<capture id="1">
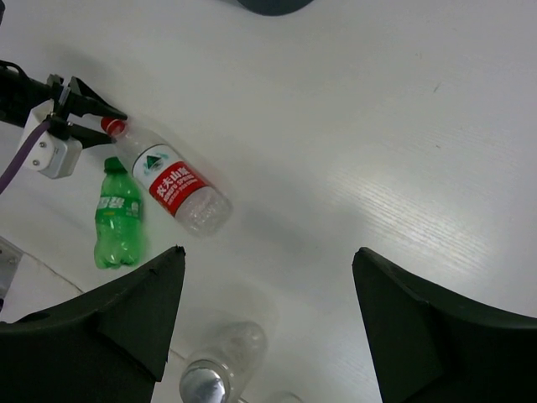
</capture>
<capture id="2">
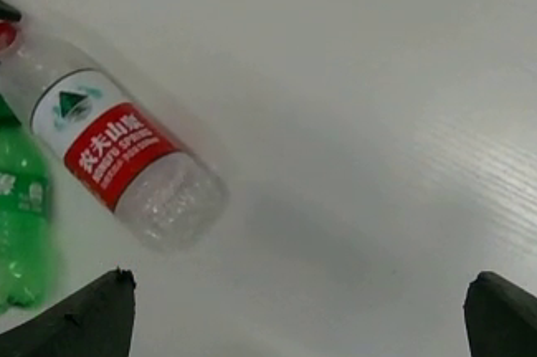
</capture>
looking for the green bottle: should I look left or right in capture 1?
left
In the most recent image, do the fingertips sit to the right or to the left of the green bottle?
right
